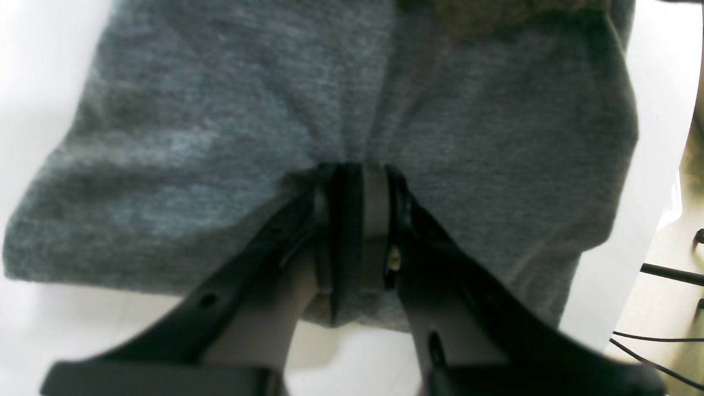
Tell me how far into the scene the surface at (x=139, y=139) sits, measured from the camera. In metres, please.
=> 0.093 m
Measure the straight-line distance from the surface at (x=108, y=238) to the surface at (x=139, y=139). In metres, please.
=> 0.036 m
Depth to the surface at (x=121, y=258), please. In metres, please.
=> 0.101 m
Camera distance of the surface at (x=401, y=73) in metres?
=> 0.110 m
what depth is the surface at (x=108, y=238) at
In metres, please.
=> 0.099 m
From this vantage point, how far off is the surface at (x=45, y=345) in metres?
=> 0.104 m
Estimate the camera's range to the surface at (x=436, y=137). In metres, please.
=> 0.118 m
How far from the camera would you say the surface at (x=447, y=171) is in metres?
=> 0.121 m
